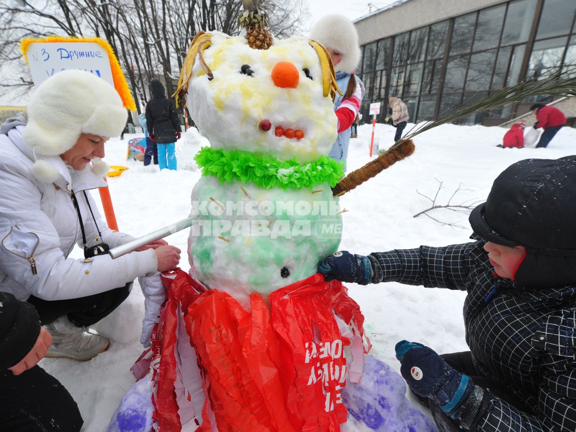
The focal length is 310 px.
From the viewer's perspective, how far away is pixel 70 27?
37.9 feet

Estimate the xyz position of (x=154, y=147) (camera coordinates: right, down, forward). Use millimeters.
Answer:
(-2734, -1391, 6120)

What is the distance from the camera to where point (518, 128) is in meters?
7.91

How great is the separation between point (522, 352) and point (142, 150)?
7851mm

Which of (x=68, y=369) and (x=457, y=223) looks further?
(x=457, y=223)

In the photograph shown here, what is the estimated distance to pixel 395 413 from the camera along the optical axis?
124cm

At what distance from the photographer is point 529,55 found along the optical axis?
10.7 m

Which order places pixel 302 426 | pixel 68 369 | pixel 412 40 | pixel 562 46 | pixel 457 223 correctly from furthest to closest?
pixel 412 40
pixel 562 46
pixel 457 223
pixel 68 369
pixel 302 426

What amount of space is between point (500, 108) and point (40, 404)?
2148mm

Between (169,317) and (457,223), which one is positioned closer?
(169,317)

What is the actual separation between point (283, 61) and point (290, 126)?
23 cm

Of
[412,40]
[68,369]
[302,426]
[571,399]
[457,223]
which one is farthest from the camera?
[412,40]

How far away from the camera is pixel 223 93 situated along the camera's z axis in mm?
1055

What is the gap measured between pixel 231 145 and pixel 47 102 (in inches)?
31.6

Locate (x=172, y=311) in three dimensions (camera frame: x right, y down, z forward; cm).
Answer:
(-49, 40, 126)

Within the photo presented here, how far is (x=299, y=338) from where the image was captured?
1.10m

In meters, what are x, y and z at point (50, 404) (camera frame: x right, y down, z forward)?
(-0.94, 0.75, 1.15)

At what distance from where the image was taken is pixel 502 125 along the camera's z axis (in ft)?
29.4

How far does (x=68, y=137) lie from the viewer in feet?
4.14

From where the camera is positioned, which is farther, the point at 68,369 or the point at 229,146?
the point at 68,369

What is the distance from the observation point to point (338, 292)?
1453mm

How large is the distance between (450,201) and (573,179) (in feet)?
11.3

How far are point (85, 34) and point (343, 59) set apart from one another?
14.3m
